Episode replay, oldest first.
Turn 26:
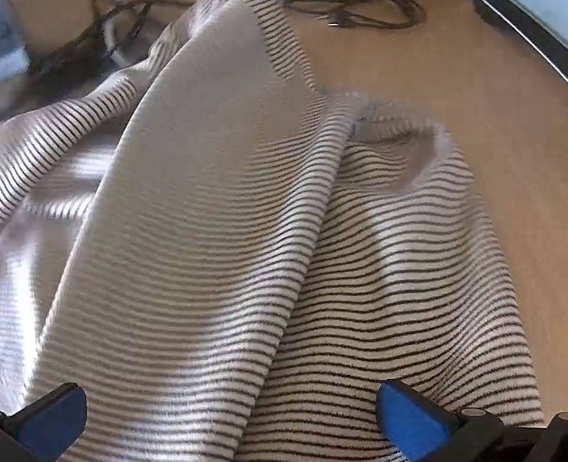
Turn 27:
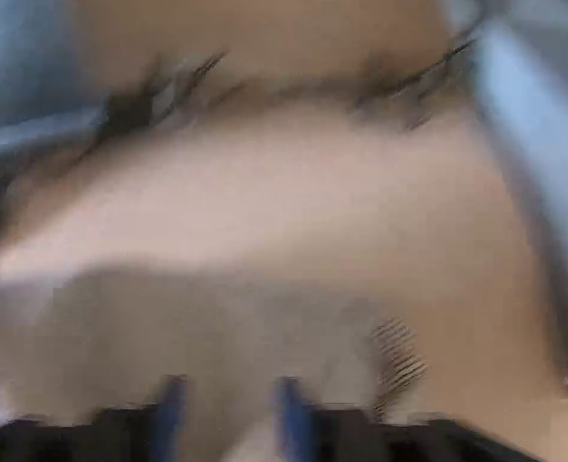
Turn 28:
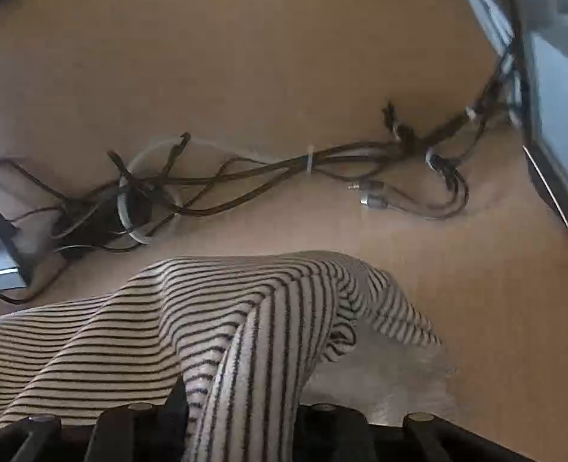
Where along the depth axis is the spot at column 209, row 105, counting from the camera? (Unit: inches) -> Approx. 16.4 inches.
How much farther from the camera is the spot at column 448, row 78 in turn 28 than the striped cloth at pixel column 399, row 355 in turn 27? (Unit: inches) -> 4.6 inches.
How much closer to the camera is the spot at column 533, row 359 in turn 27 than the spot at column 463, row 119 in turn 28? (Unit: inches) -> 4.5 inches.
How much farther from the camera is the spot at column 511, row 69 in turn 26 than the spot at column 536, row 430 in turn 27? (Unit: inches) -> 3.0 inches.
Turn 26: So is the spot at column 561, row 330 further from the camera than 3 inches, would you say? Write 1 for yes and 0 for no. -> 1
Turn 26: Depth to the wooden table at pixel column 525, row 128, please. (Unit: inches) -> Approx. 9.4 inches.
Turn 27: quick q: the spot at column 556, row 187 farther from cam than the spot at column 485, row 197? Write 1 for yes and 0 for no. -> 0
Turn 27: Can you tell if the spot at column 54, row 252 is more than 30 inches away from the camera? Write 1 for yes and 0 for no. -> 0
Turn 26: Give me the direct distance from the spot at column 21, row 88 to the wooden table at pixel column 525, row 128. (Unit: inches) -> Approx. 20.5 inches.
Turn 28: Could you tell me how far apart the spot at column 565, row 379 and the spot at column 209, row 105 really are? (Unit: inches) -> Approx. 14.5 inches.
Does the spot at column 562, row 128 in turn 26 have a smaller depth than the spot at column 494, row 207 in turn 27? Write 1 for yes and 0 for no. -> 1
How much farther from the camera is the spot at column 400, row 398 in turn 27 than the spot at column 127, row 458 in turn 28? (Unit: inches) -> 6.3 inches.
